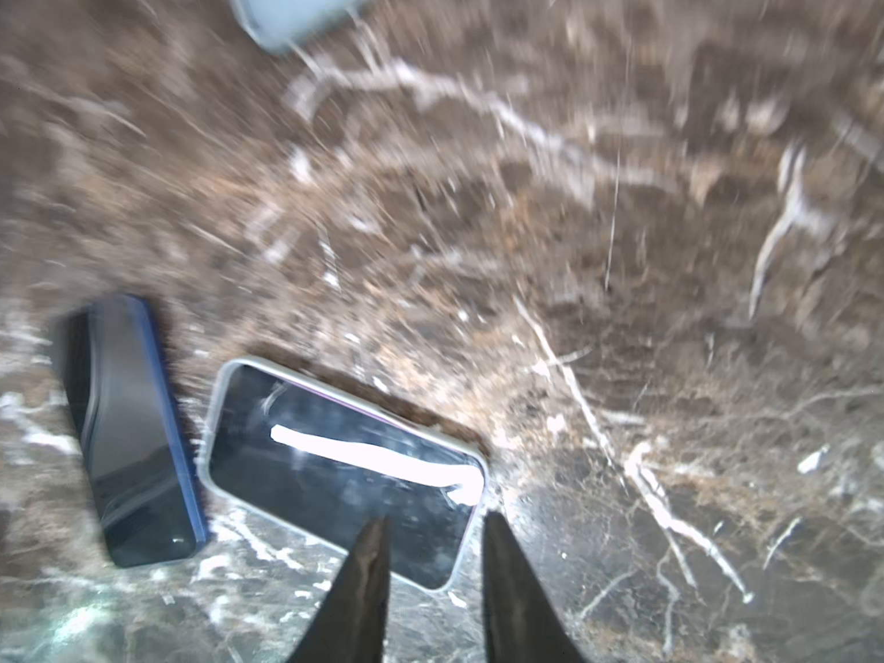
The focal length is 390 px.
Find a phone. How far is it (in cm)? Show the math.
Pixel: (107, 362)
Endpoints: (93, 302), (160, 562)
Span in the image = sqrt((160 - 93)^2 + (562 - 302)^2) = 268 px
Actual span: about 14.7 cm
Distance from the camera = focal length * actual span / span in the image = 390 * 14.7 / 268 = 21.4 cm
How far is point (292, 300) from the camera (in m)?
0.213
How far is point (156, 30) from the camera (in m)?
0.217
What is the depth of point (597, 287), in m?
0.186
